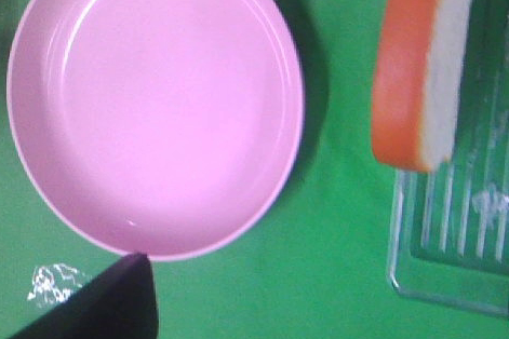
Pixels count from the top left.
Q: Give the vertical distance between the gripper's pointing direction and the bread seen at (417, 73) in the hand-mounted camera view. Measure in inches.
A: Up 0.8 in.
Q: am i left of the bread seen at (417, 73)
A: Yes.
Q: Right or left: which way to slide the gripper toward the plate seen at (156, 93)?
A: Left.
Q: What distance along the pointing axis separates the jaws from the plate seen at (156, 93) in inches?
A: Around 10.3 in.
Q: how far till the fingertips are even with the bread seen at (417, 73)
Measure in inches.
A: Around 4.4 in.
